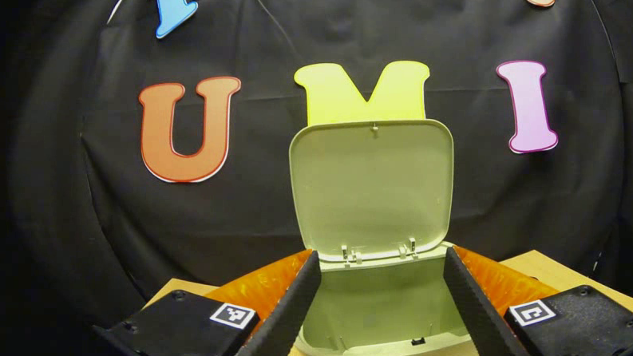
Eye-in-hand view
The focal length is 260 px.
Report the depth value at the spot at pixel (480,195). roughly 51.6 centimeters
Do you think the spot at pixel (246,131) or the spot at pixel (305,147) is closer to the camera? the spot at pixel (305,147)
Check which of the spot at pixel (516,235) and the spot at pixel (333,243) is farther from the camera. the spot at pixel (516,235)
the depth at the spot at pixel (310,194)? roughly 26.7 centimeters
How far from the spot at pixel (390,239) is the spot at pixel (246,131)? roughly 41.7 centimeters
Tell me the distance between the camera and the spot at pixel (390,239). roughly 27.6 centimeters
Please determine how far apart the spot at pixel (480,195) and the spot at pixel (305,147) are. roughly 48.6 centimeters
